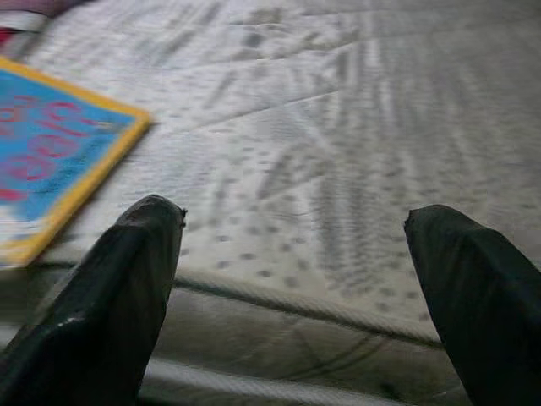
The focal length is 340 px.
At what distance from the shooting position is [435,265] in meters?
0.09

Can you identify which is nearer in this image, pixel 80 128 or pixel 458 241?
pixel 458 241

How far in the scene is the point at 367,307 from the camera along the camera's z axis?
0.735 ft

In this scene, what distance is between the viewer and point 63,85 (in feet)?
0.95

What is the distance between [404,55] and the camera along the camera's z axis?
516 millimetres

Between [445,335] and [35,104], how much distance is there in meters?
0.31

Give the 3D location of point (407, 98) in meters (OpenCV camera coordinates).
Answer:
(0.168, -0.127, 0.425)

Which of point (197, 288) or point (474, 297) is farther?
point (197, 288)

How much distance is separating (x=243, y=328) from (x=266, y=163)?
137 mm

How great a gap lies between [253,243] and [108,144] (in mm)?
135

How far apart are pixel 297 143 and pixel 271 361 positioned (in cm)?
18.6

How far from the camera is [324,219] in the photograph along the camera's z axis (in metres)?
0.27

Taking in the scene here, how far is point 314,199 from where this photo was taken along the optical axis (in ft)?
0.91

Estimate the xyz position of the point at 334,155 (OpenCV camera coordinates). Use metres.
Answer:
(0.058, -0.042, 0.319)

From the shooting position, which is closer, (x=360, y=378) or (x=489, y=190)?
(x=360, y=378)

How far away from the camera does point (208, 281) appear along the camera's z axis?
213mm

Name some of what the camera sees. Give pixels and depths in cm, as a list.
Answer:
- book (50, 161): 23.7 cm

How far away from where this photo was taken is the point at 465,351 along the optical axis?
75 mm
